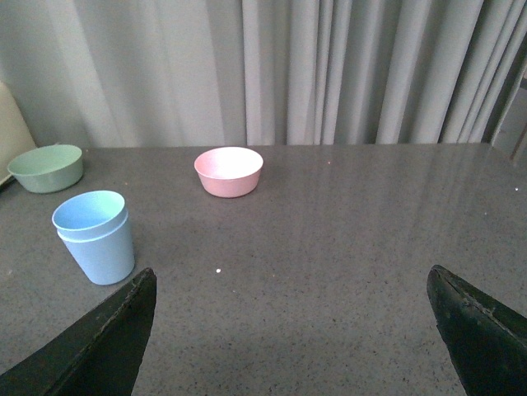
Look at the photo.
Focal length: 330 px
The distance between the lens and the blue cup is 36.4 cm.
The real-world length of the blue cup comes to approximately 11.5 cm.
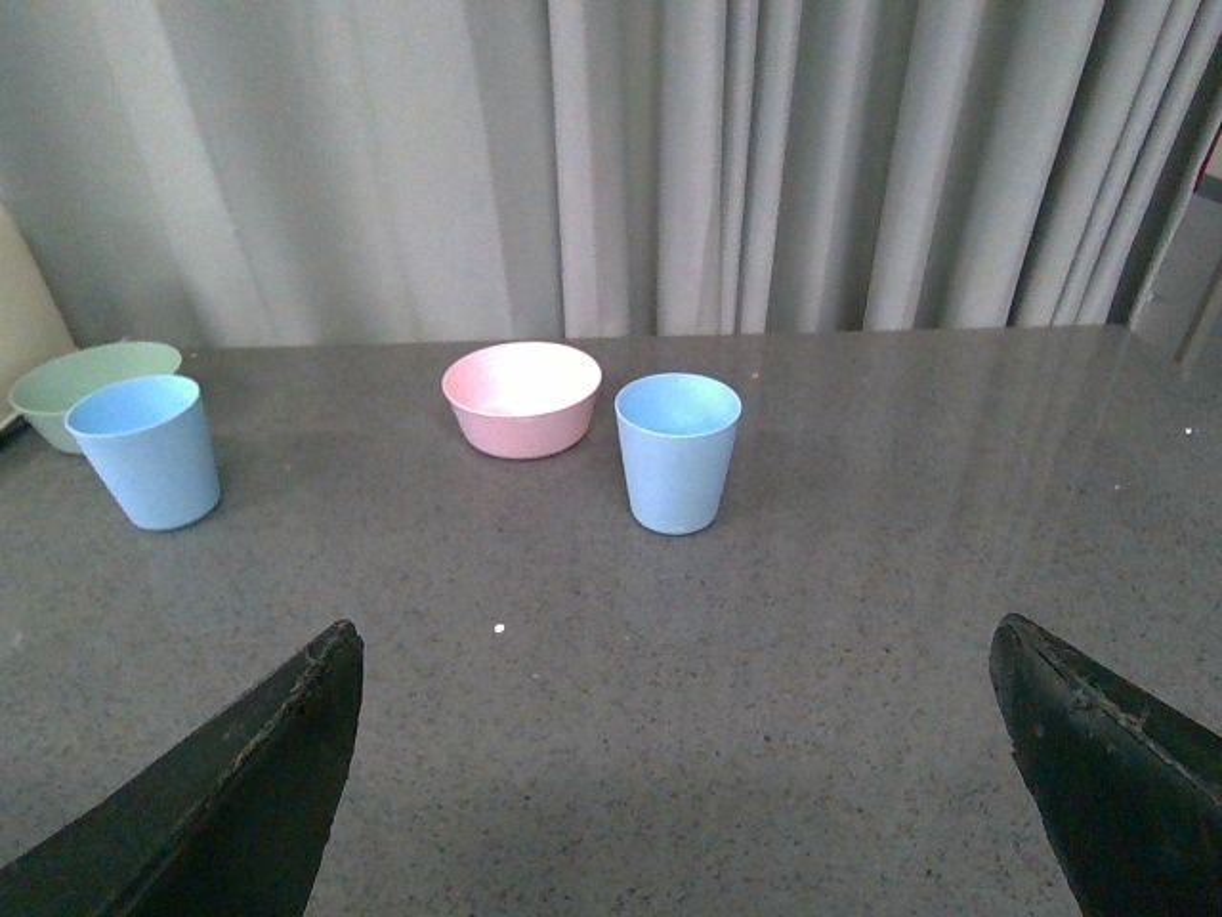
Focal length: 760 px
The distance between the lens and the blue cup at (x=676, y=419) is 50.8 cm.
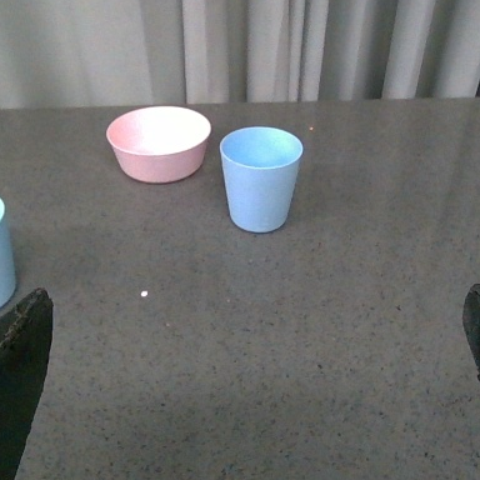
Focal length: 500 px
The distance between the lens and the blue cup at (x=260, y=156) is 50.7 cm.
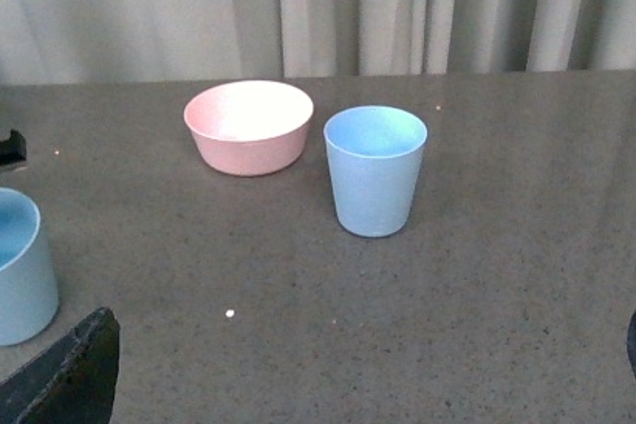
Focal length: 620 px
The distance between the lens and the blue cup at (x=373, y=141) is 50.7 cm.
